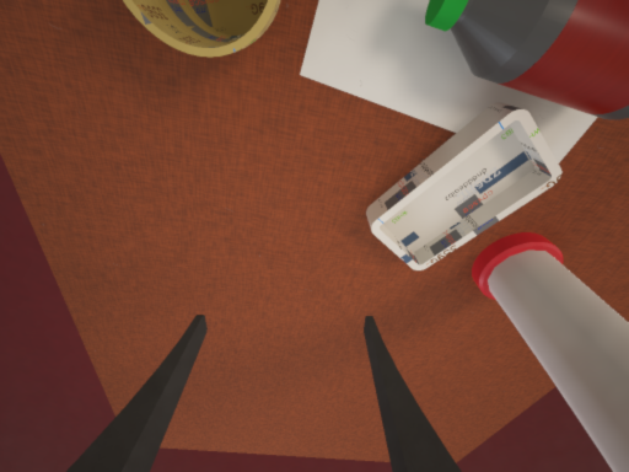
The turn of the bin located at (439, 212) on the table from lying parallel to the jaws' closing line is 47°.
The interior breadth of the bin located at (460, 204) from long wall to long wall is 7.0 cm.
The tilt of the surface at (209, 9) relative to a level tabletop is 0°.
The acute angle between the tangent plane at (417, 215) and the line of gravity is 90°.
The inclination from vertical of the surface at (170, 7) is 6°.
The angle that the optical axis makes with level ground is 56°.
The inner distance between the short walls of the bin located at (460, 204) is 13.7 cm.
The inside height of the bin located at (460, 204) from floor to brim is 2.3 cm.
